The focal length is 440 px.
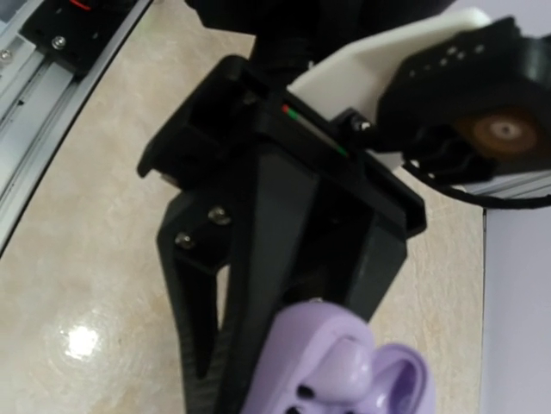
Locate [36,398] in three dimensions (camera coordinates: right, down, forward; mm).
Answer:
(-164, 134, 271)

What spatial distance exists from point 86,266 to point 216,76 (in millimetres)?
247

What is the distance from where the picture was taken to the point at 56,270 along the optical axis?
0.306 m

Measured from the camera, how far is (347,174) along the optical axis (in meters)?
0.138

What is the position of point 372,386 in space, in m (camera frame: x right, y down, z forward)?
(0.025, 0.044, 0.102)

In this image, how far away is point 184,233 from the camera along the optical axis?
0.469 feet

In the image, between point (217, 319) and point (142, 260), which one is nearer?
point (217, 319)

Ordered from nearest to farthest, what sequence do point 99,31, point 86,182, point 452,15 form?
point 452,15 < point 86,182 < point 99,31

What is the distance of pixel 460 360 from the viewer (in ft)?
2.085

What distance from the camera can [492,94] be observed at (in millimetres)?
85

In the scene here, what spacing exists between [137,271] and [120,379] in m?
0.087

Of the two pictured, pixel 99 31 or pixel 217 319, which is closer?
pixel 217 319

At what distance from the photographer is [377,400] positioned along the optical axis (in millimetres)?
104

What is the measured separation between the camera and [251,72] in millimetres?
130

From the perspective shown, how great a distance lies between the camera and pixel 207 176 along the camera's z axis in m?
0.144

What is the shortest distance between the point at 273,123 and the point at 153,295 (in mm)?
265

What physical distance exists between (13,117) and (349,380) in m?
0.327
